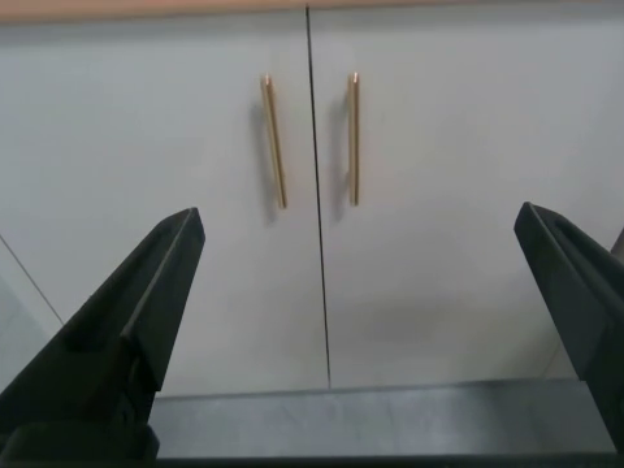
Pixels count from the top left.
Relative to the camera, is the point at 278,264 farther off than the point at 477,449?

no

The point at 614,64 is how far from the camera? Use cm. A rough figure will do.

40

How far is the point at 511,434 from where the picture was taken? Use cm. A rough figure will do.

85

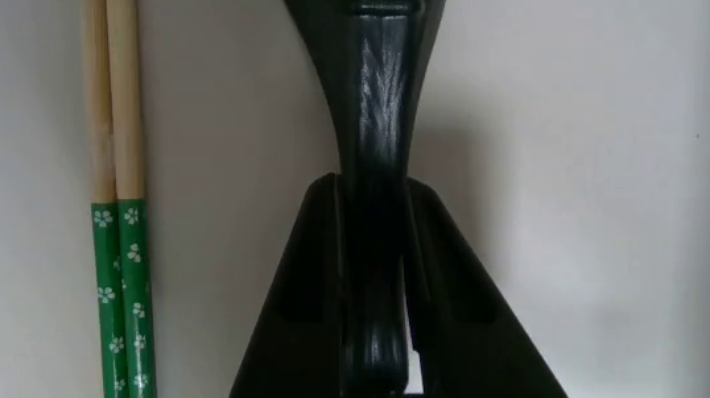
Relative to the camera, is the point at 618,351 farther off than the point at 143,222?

yes

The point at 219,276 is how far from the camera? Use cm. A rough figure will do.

14

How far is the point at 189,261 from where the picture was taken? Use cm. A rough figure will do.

14

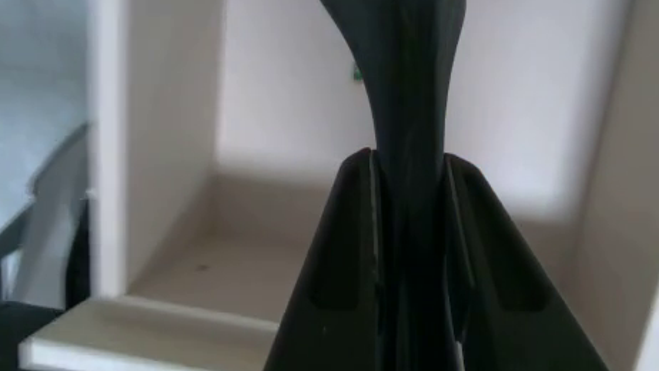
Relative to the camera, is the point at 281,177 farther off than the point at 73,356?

yes

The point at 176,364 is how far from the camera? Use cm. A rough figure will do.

28

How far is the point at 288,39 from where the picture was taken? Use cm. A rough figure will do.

40

